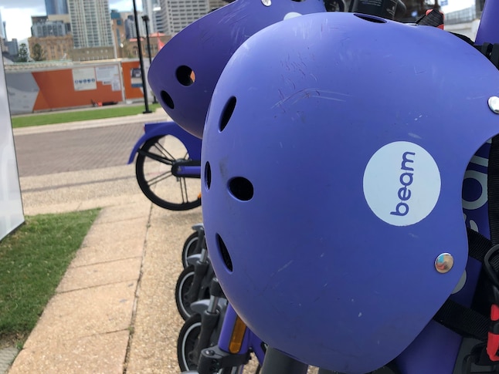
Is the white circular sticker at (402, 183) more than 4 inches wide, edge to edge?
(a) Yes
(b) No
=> (b) No
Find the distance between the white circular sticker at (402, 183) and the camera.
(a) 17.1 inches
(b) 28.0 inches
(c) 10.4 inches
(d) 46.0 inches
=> (b) 28.0 inches
